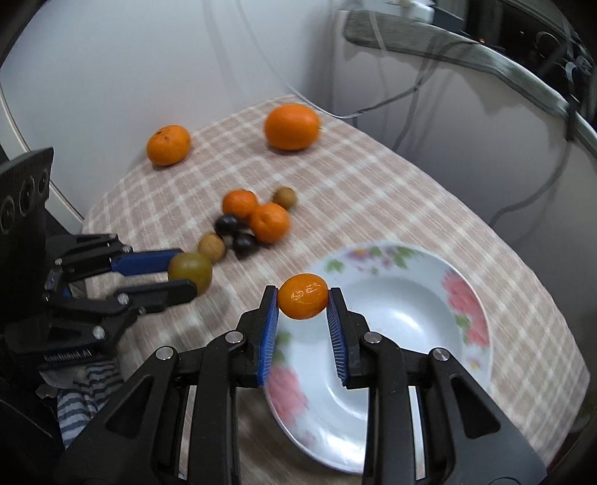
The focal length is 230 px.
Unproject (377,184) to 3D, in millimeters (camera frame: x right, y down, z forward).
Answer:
(93, -62, 261)

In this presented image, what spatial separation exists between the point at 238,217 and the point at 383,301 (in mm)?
148

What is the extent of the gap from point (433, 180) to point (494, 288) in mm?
162

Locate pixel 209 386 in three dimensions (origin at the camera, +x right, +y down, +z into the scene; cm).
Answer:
(-2.7, 4.5, 5.4)

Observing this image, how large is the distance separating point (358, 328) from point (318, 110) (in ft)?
1.247

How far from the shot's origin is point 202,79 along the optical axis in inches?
11.79

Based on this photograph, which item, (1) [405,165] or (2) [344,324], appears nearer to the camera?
(2) [344,324]

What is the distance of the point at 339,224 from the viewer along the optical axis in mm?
232

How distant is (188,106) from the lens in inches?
12.58

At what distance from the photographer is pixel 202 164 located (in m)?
0.300

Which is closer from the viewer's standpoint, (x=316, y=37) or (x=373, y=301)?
(x=373, y=301)

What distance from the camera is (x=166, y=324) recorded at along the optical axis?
17.7cm

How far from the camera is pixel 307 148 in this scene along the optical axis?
0.304 meters

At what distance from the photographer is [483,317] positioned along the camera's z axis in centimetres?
13.6

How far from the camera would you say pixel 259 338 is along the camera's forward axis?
8.1 cm

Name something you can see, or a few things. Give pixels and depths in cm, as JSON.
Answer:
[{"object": "small orange kumquat-like fruit", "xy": [303, 300], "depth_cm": 11.3}, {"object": "plate", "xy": [466, 299], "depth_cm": 15.0}]

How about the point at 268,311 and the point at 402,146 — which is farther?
the point at 402,146

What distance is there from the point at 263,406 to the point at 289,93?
1.739 ft
